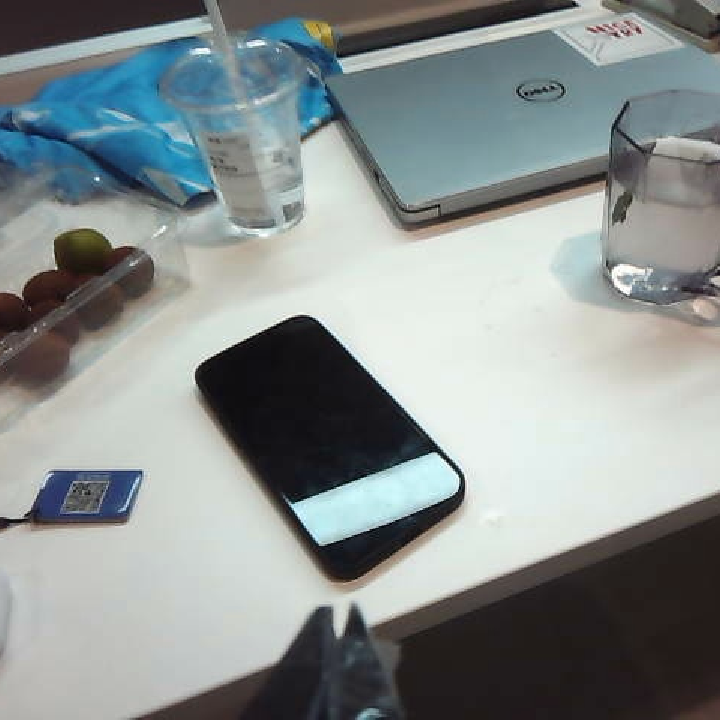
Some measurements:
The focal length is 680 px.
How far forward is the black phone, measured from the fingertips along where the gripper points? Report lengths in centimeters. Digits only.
20.8
